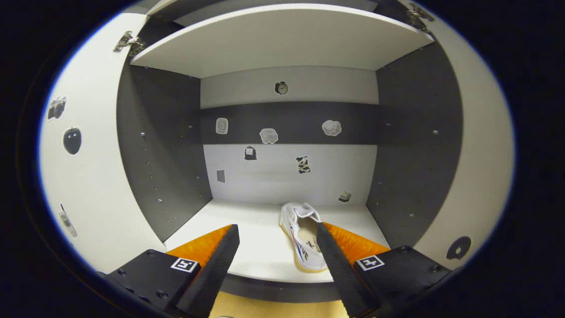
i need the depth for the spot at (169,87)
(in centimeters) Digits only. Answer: 26.6
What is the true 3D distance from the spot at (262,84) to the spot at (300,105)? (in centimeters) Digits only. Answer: 11.8
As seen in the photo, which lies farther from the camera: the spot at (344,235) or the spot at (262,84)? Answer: spot at (262,84)
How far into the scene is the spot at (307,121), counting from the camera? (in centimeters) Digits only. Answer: 37.8
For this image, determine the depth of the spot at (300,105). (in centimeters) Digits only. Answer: 36.9
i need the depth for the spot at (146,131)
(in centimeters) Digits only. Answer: 22.4
